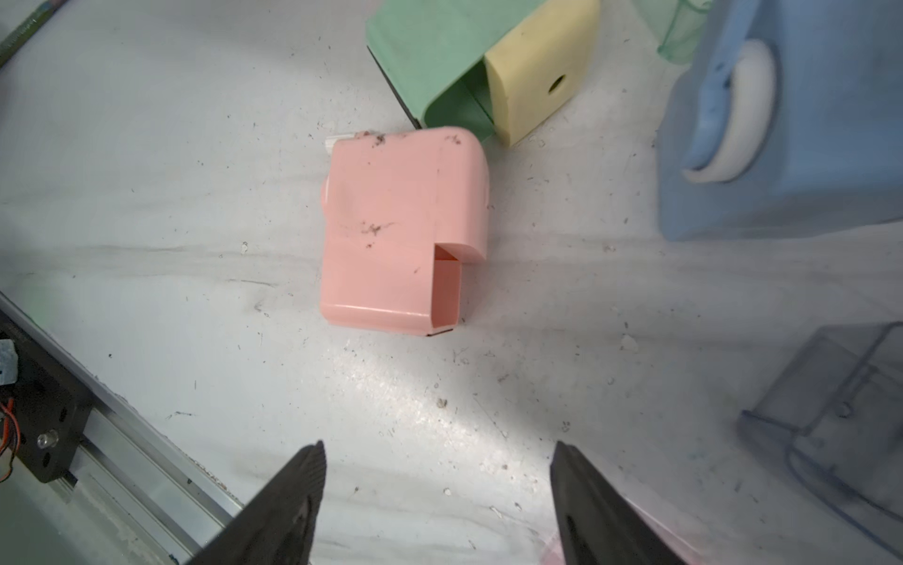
Is the pink sharpener located at (406, 187) sitting left or right of the fingertips? Reply in plain English. Left, no doubt.
From where this photo was taken, how far away is the pink sharpener located at (406, 187) in m? Reply in plain English. Approximately 0.123 m.
The pink sharpener located at (406, 187): how far above or below the gripper axis, as the wrist camera sees it in m? Reply in plain English. Roughly 0.064 m up.
